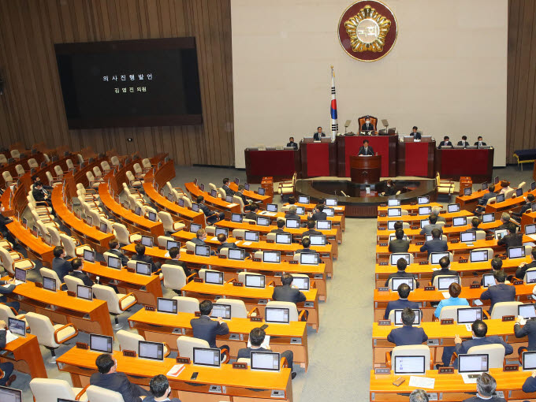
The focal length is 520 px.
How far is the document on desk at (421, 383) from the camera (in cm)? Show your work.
Edge pixels: (409, 380), (434, 384)
True size ≈ 29.9 cm
Size in the image = √((434 − 409)² + (384 − 380)²) = 25 px
Depth = focal length × true size / size in the image = 520 × 29.9 / 25 = 621.9 cm
